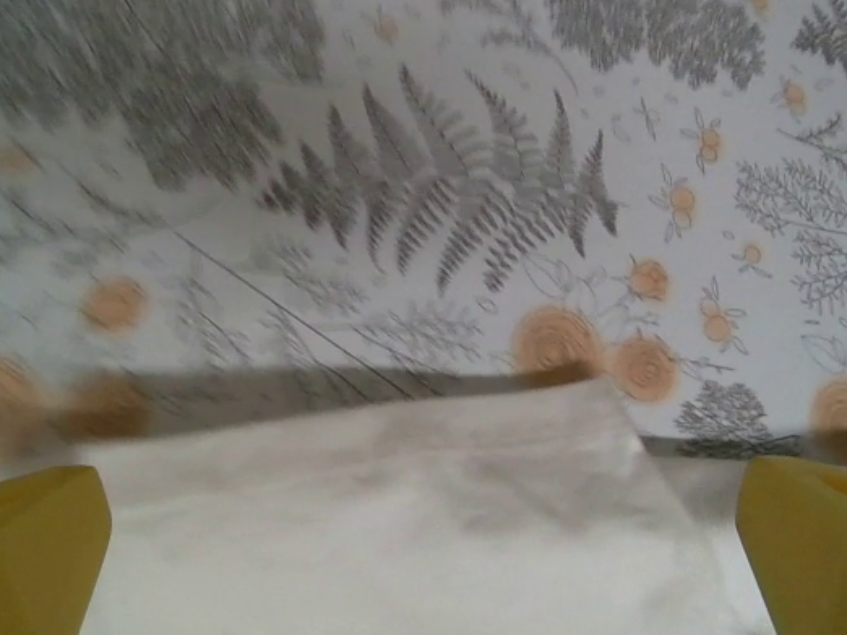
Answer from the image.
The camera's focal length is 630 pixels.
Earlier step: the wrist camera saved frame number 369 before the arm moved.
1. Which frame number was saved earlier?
Frame 369
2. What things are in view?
Pale cloth, plant-patterned surface, two gripper fingers
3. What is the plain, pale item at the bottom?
It is a piece of cloth.
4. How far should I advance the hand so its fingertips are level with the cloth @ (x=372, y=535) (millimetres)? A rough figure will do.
I'd say 96mm.
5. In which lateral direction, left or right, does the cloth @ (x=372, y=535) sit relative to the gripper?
It's left for the cloth @ (x=372, y=535).
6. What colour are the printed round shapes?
The printed round shapes are orange.
